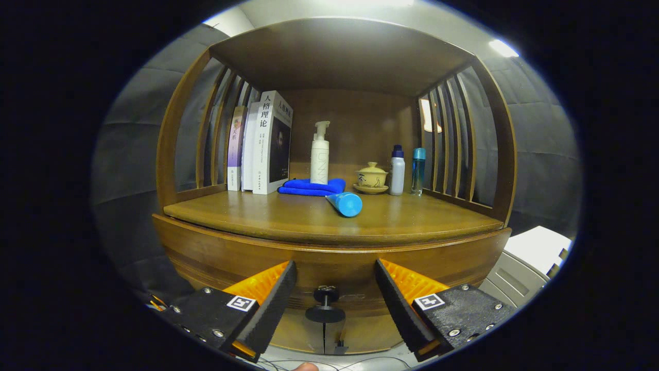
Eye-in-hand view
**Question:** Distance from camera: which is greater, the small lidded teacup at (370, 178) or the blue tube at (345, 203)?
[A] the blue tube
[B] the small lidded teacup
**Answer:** [B]

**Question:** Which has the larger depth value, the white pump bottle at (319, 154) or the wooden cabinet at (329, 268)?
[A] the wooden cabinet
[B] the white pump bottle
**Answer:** [B]

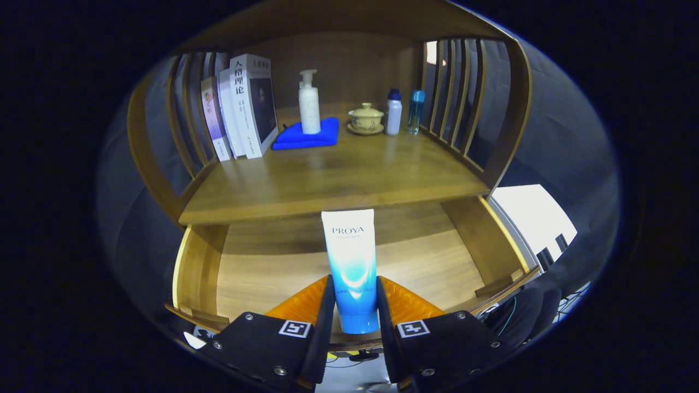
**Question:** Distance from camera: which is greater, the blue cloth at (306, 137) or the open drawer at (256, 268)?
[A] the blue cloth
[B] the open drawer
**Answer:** [A]

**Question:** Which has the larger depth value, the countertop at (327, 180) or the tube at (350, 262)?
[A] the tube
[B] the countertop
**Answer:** [B]

